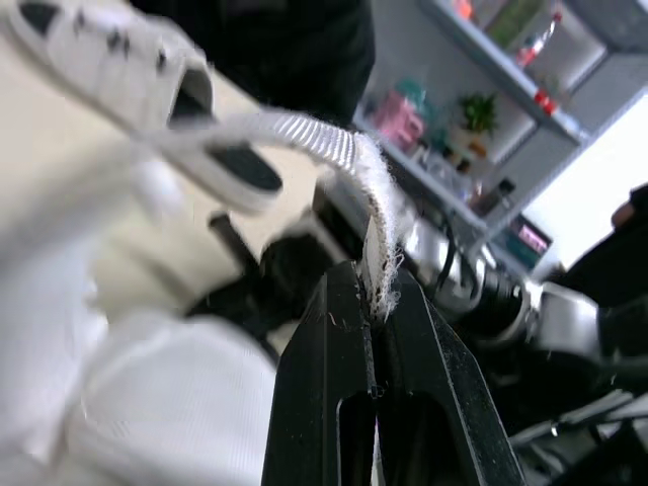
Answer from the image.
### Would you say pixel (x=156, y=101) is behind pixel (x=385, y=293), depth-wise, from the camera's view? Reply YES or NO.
YES.

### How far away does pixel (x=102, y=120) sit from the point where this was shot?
0.345 m.

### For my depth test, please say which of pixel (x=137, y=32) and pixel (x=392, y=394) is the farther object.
Pixel (x=137, y=32).

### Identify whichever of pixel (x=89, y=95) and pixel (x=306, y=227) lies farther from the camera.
Pixel (x=89, y=95).

